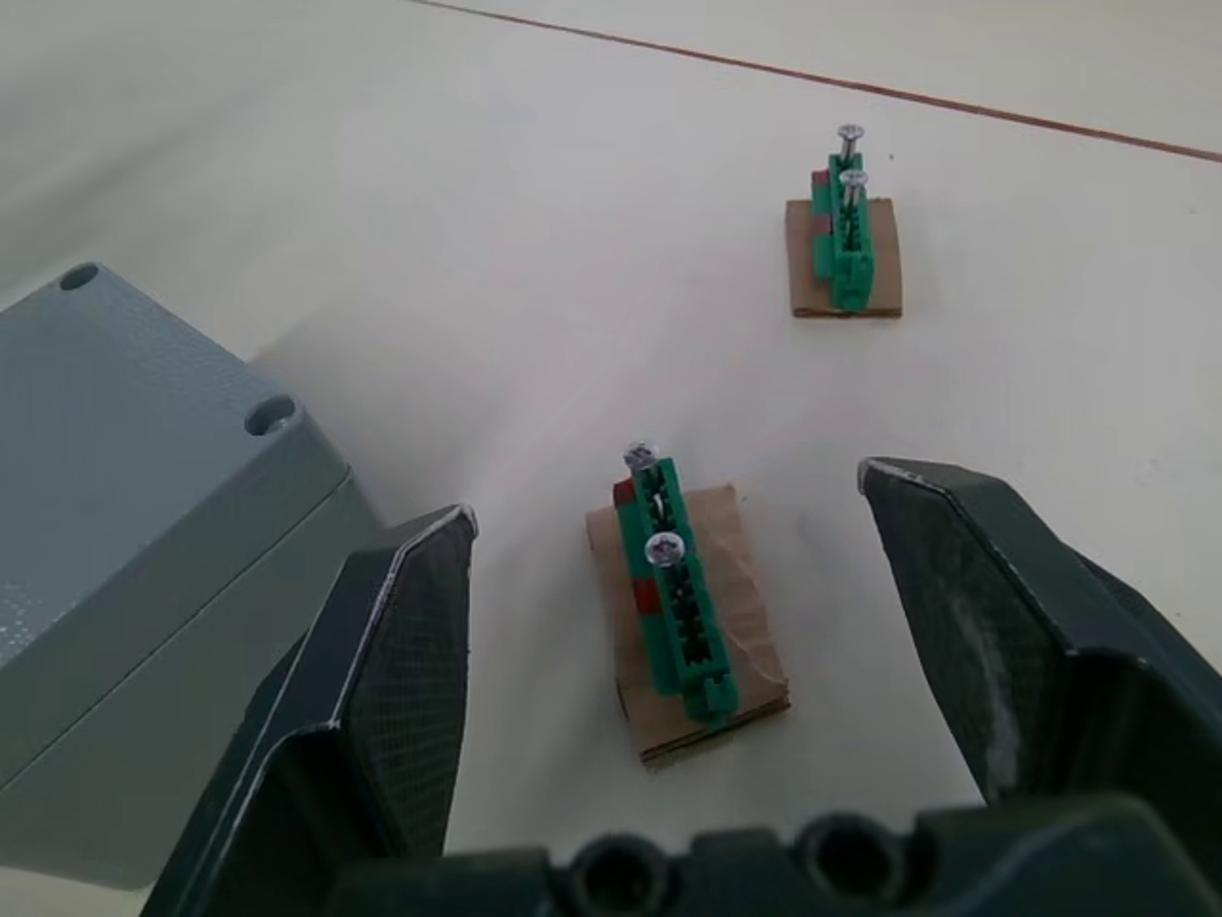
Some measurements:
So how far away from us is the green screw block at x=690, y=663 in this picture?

Approx. 5 inches.

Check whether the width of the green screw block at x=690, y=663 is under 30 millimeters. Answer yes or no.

Yes.

